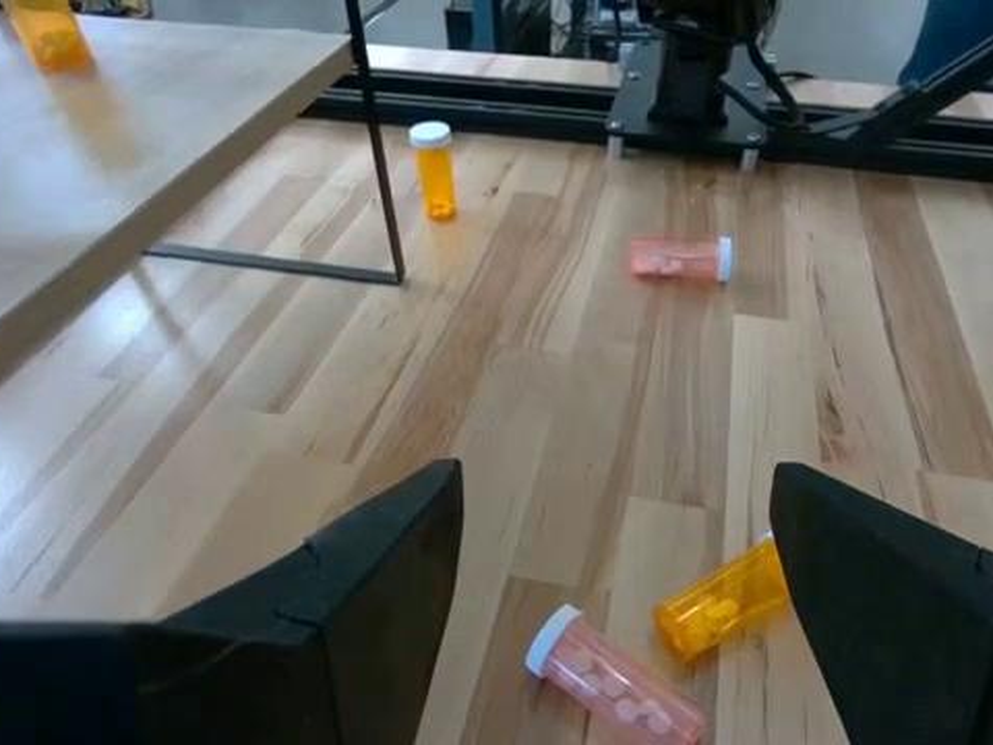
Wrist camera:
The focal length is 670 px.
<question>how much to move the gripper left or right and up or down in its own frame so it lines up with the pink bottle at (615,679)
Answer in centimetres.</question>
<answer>Move the gripper 0.6cm to the right and 12.6cm down.</answer>
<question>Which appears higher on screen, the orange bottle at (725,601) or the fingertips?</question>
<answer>The fingertips are higher in the image.</answer>
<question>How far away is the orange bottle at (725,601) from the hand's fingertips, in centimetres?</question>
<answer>About 17.5cm from the orange bottle at (725,601).</answer>
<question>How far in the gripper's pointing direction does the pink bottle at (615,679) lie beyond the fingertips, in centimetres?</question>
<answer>I'd say 9.0cm.</answer>
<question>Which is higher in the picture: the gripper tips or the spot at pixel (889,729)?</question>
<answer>The gripper tips are higher in the picture.</answer>
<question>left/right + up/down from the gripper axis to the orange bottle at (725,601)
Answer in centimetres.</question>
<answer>Shift 5.1cm to the right and 11.6cm down.</answer>
